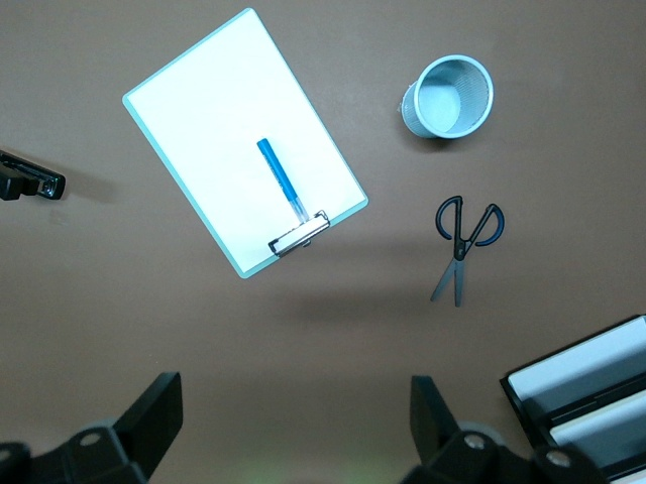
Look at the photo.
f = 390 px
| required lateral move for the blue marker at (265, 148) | Left. |
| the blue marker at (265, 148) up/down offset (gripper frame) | 14.6 centimeters up. |
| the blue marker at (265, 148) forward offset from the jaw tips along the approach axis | 39.2 centimeters. |
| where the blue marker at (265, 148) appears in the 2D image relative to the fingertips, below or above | Above. |
